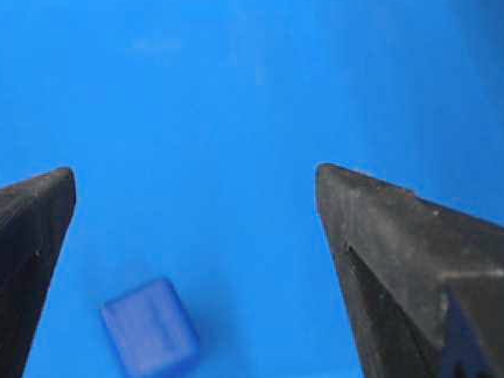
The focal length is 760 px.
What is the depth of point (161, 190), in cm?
45.1
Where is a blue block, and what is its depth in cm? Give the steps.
Pixel: (146, 321)
Opposite edges: (117, 352), (188, 318)
Apparent size = √((188 − 117)² + (352 − 318)²) = 79 px
Physical size ≈ 3.9 cm
Distance from the camera = focal length × physical size ÷ apparent size = 760 × 3.9 ÷ 79 = 37.5 cm
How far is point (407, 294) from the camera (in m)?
0.104
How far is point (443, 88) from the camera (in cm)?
49.1
